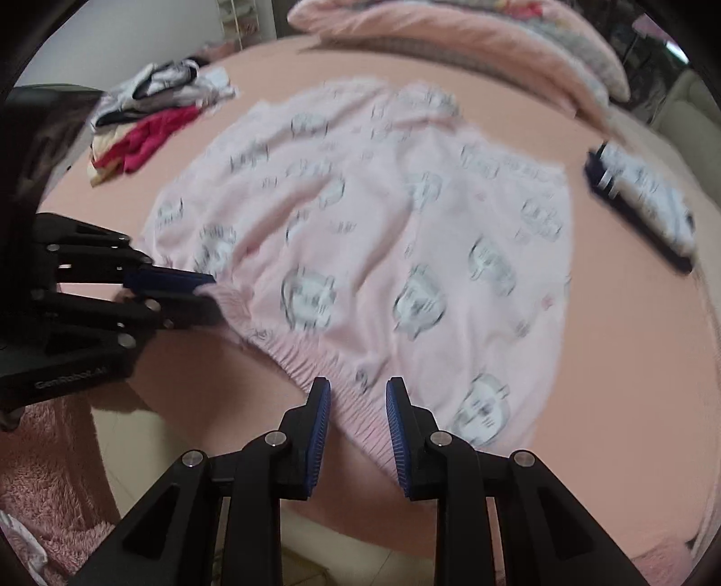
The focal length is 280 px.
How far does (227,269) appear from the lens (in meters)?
0.16

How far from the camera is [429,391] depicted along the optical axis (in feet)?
0.43

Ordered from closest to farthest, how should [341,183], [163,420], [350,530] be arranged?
[350,530] < [163,420] < [341,183]

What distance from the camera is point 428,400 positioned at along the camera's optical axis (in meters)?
0.13

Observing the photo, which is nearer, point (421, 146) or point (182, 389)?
point (182, 389)

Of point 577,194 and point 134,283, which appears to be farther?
point 577,194

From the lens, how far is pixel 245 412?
141 mm

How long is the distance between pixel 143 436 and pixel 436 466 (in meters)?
0.18

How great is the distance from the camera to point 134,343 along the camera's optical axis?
9.5 centimetres

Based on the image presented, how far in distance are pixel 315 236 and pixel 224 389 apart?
0.11 meters

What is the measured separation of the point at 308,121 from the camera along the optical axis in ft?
0.76

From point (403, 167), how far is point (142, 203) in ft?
0.94

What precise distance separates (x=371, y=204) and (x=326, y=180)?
0.04m

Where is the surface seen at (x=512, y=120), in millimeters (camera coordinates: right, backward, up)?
(235, -306, 296)

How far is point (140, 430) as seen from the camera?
0.425 ft

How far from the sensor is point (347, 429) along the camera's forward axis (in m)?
0.12

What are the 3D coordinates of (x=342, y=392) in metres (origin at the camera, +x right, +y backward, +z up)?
(-0.008, -0.131, -0.039)
